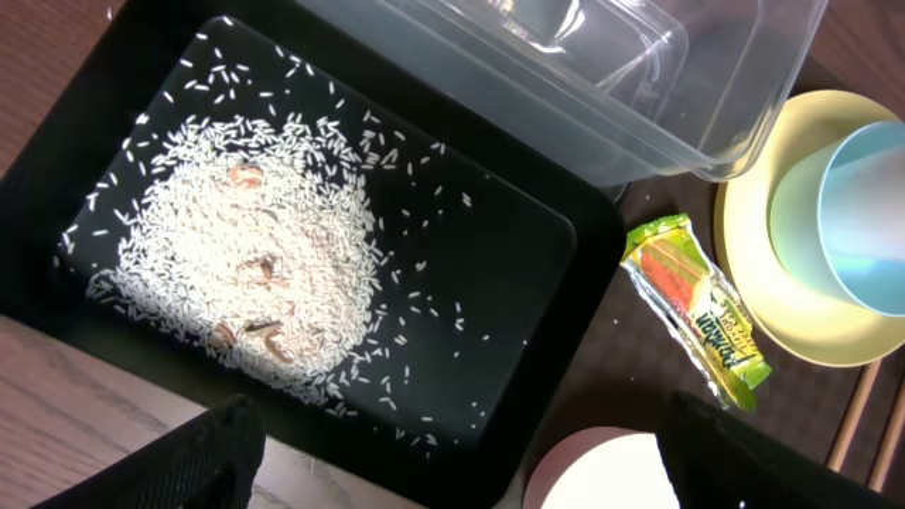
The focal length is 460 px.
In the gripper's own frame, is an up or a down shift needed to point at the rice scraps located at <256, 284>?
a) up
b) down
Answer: b) down
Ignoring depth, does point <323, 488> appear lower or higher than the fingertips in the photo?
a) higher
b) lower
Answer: b) lower
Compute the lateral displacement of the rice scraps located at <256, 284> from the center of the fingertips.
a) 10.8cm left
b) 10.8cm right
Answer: a) 10.8cm left
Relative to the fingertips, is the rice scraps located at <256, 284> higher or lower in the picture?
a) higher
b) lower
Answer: a) higher
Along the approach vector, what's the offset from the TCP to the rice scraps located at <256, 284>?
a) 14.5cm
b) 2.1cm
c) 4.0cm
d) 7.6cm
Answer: a) 14.5cm
